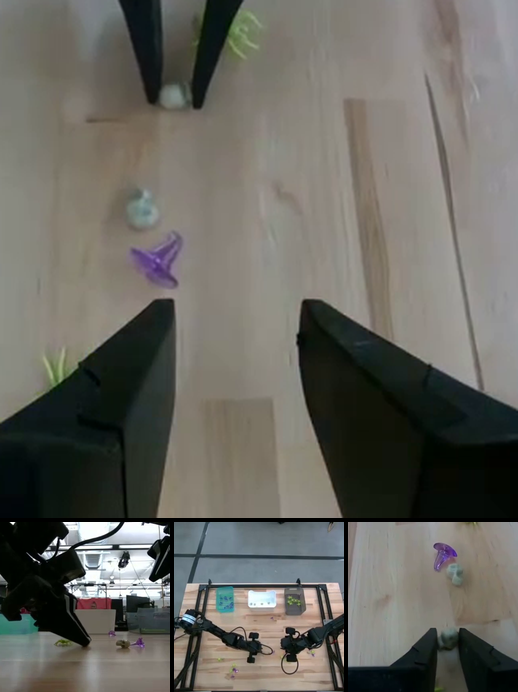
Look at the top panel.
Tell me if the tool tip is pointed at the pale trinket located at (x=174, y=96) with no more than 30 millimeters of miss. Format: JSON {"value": false}
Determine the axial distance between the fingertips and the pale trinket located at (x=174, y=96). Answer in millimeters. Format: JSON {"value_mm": 152}
